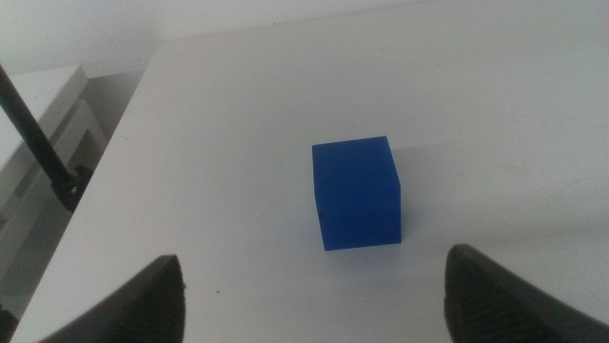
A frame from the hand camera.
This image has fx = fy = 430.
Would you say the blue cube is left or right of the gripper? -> Right.
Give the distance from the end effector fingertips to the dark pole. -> 0.407 metres.
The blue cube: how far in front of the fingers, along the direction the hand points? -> 0.112 metres.
